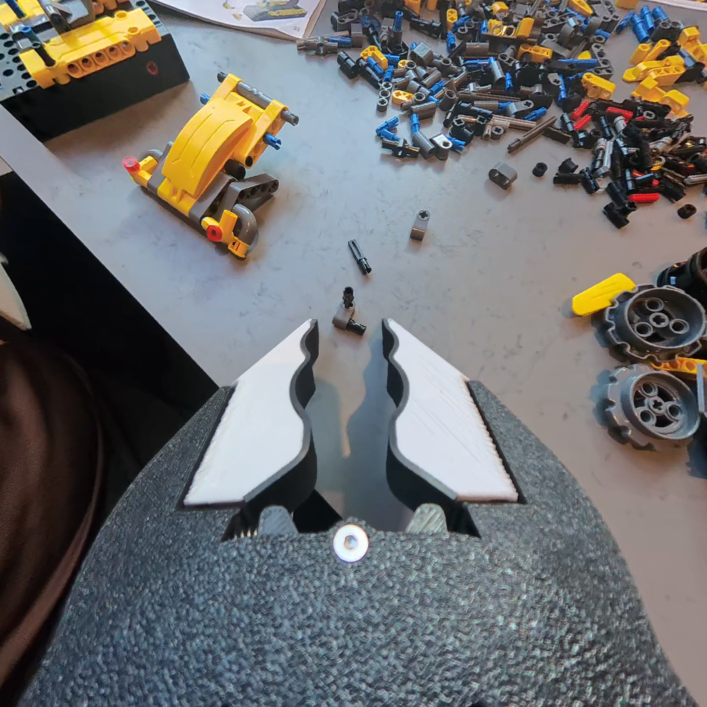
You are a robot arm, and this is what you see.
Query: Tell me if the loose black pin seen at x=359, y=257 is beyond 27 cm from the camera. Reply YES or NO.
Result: NO
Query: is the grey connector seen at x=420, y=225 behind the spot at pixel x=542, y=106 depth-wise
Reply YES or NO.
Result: NO
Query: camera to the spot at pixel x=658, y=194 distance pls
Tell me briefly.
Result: Somewhere near 17.7 cm.
